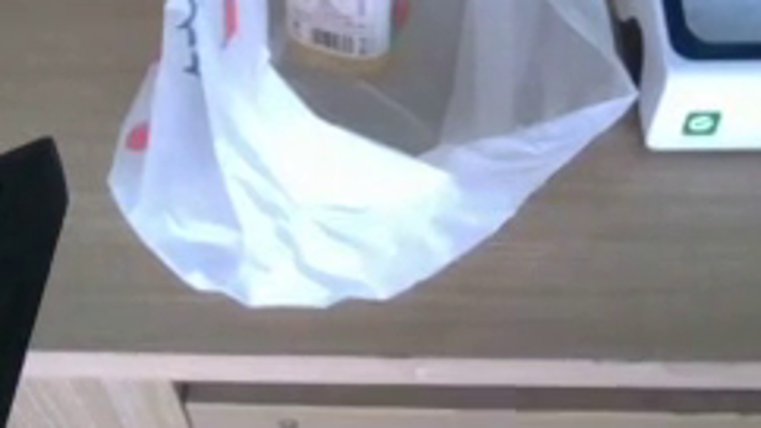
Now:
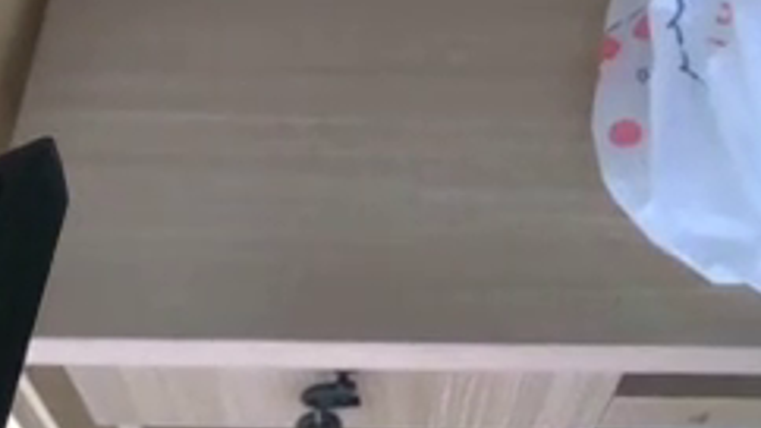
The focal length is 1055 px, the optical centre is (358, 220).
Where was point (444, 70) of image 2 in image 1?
[13, 73]
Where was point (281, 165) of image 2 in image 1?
out of view
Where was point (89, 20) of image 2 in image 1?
out of view
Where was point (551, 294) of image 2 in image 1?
[51, 299]
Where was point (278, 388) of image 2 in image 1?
out of view
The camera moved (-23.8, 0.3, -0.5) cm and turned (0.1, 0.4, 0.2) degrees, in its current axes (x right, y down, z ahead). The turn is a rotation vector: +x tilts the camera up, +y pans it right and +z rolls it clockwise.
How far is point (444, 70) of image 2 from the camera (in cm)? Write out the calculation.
Same point in image 1: (13, 73)
Lens distortion: small
Corrected for the turn = (13, 73) rotated by (-0.1, -0.4, -0.2) degrees = (4, 76)
Parallax in x = 4 - 444 = -440 px
Pixels from centre = 4 - 358 = -354 px
Depth = (focal length * move right - pixels from centre * move ahead) / parallax = (1055 * (-23.8) - (-354) * (-0.5)) / (-440) = (-25109 - 177) / (-440) = -25286 / (-440) = 57.5 cm
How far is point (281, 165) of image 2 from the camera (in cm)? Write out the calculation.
Same point in image 1: out of view, so can't triangulate
Depth by eye: about 53.7 cm
